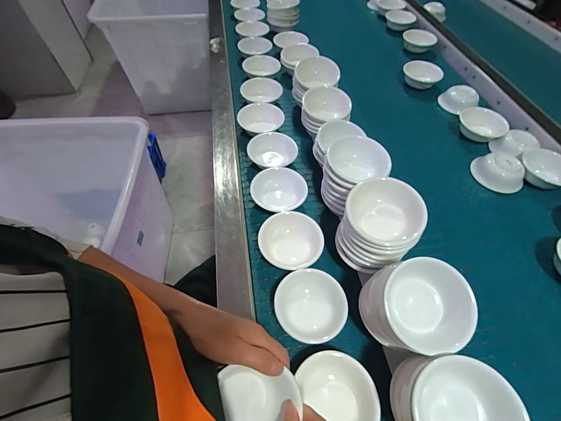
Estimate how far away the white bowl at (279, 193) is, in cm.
56.8
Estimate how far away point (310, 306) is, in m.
0.418
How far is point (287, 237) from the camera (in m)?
0.478
